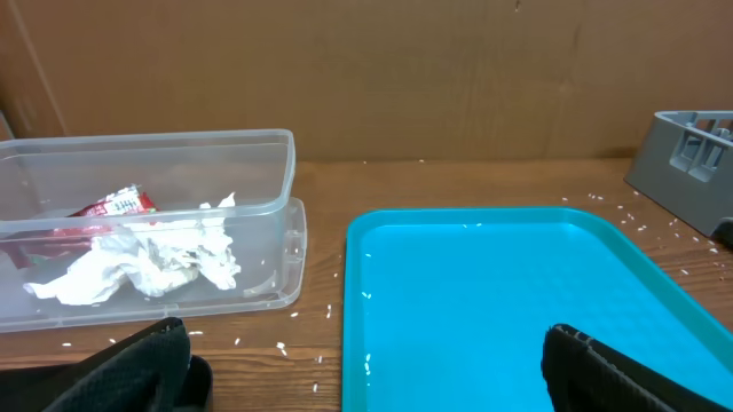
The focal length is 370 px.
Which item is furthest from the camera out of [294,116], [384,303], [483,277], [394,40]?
[294,116]

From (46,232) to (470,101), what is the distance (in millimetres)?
535

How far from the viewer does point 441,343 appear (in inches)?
11.68

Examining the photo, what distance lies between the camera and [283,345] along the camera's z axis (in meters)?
0.298

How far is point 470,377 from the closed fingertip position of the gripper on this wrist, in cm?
21.2

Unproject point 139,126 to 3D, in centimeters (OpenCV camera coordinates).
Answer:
(-36.0, -12.8, 58.1)

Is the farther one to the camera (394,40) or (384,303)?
(394,40)

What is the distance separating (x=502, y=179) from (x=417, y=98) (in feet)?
0.588

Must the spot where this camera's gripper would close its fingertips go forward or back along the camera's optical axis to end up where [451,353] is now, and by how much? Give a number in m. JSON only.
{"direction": "forward", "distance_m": 0.194}

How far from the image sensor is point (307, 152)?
24.28 inches

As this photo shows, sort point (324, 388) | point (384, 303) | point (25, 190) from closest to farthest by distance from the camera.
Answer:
point (324, 388) → point (384, 303) → point (25, 190)

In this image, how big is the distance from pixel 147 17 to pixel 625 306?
2.168 feet

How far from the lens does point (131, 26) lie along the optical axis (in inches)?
20.00

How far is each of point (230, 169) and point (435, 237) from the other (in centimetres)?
25.8

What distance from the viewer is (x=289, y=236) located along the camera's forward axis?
16.77 inches

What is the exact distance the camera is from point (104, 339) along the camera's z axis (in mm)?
299

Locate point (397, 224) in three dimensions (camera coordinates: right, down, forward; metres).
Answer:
(0.036, 0.021, 0.445)

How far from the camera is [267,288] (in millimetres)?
344

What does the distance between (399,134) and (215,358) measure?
431 mm

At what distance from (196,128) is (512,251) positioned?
49.8 cm

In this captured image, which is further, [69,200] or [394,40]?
[394,40]

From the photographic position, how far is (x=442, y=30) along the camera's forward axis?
527 millimetres

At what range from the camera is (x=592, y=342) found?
0.080 metres

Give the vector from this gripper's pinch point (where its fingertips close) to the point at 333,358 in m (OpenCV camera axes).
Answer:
(-0.026, 0.083, 0.192)

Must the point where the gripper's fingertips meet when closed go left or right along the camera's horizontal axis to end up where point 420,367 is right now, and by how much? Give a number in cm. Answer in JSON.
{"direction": "right", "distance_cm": 4.0}

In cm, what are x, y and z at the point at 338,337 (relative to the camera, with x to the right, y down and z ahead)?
(-2.4, 10.7, 30.6)

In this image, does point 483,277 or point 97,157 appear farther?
point 97,157
